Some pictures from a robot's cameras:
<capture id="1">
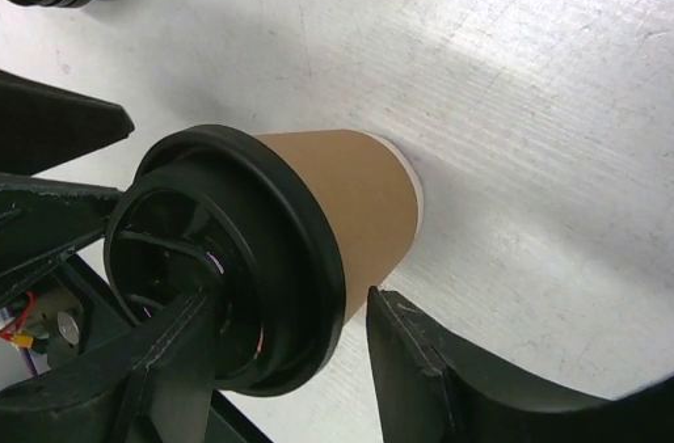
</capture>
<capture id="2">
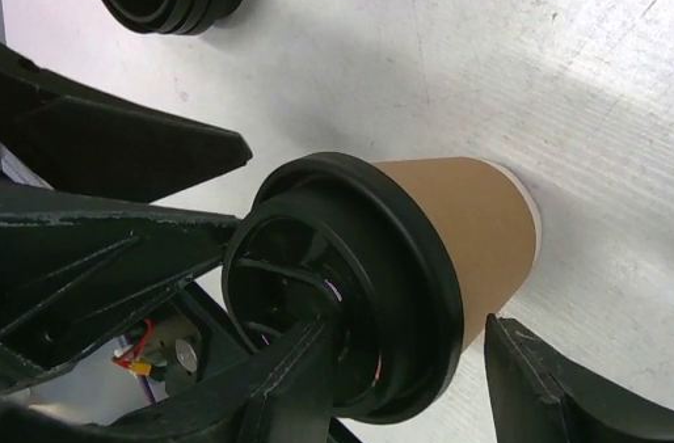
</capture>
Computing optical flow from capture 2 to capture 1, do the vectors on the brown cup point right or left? Left.
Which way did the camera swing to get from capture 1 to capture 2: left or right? Left.
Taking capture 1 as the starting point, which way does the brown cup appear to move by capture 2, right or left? Right.
